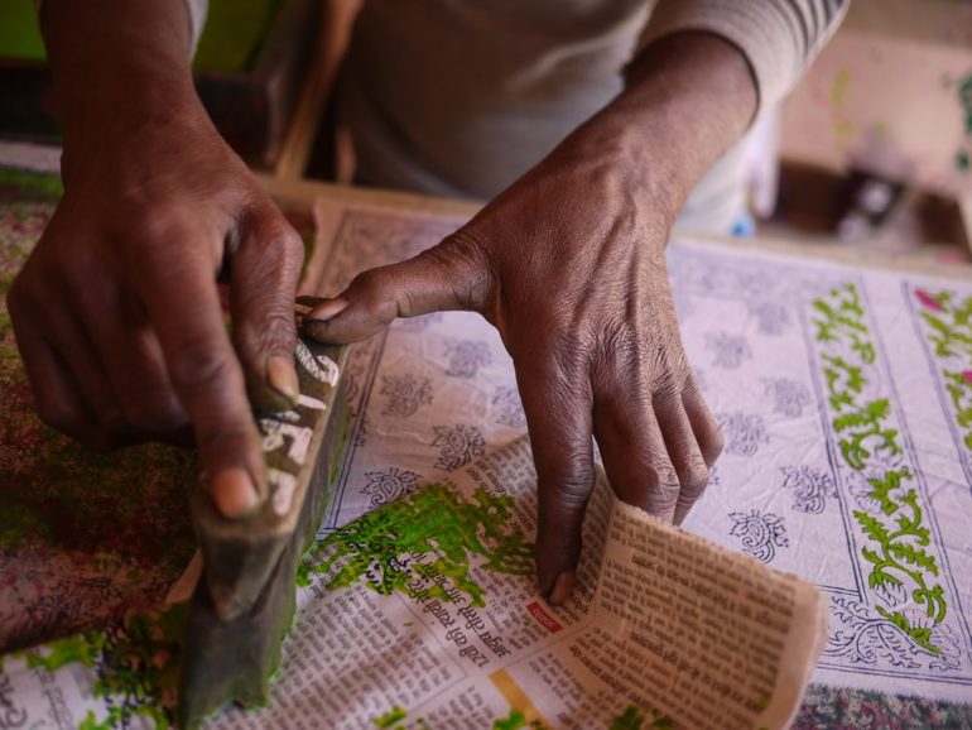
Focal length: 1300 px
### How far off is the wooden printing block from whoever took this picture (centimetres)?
41.6 cm

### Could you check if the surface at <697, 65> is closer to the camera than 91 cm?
Yep

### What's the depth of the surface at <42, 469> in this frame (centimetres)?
50.9 cm

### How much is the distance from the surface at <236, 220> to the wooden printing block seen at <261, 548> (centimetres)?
12.2 cm

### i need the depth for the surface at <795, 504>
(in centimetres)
54.8 cm

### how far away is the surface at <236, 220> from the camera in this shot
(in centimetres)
46.5 cm

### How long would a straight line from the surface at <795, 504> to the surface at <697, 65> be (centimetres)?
20.9 cm

